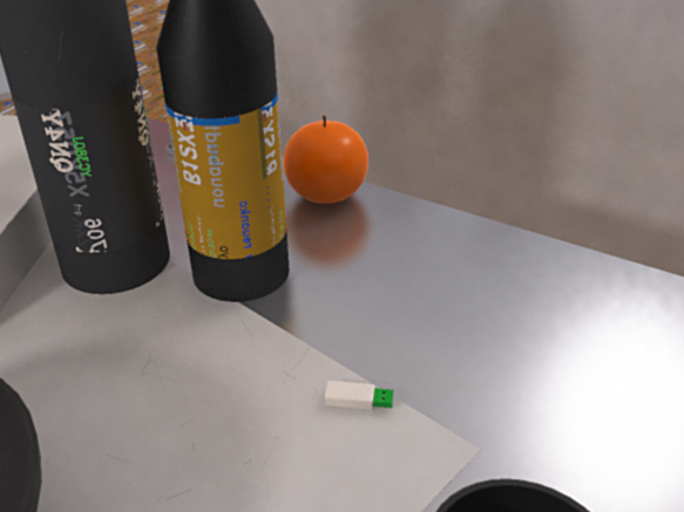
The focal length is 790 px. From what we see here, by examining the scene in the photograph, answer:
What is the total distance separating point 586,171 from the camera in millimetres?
850

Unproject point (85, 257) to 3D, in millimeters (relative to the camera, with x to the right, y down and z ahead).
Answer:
(-190, 1, 570)

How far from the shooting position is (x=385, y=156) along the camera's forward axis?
98.3 cm

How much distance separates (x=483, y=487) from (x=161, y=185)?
492mm

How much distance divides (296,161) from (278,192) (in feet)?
0.349

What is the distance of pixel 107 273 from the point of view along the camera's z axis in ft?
1.900

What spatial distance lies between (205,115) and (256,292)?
147 mm

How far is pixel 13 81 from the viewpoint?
0.499 meters

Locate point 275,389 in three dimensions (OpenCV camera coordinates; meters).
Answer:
(-0.043, 0.087, 0.509)

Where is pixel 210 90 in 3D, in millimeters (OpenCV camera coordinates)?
(-81, -102, 481)

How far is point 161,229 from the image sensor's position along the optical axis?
0.601 meters

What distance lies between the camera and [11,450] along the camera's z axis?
1.377 ft

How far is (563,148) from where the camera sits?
849 mm

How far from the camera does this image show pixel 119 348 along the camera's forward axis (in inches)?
21.32

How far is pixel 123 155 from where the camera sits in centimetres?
53.6

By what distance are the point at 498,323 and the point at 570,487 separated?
139 mm
